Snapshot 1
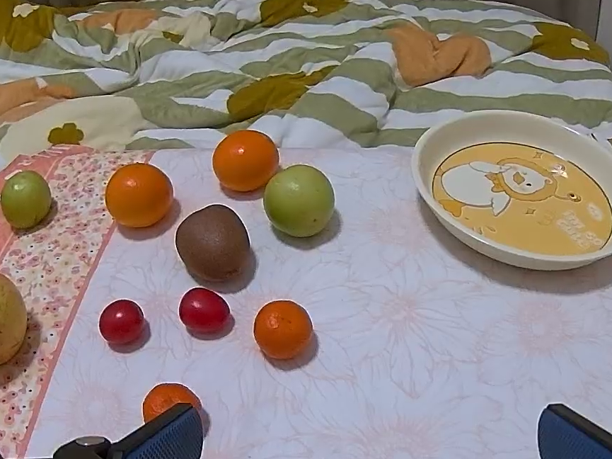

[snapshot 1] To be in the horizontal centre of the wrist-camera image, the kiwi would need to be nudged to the right.
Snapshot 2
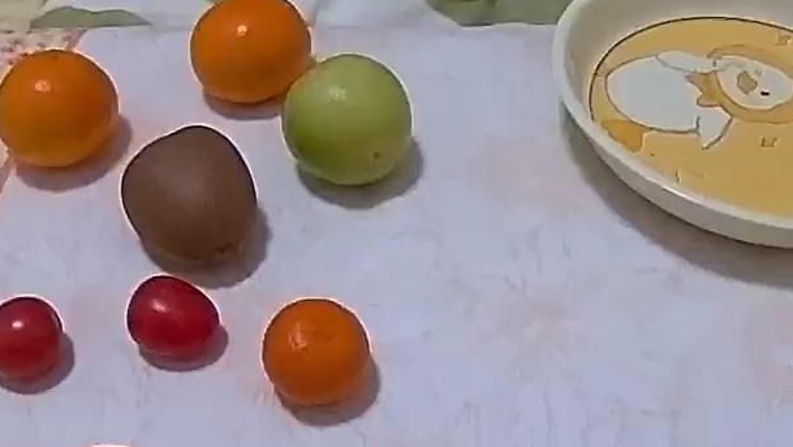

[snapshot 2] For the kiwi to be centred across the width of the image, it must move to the right.
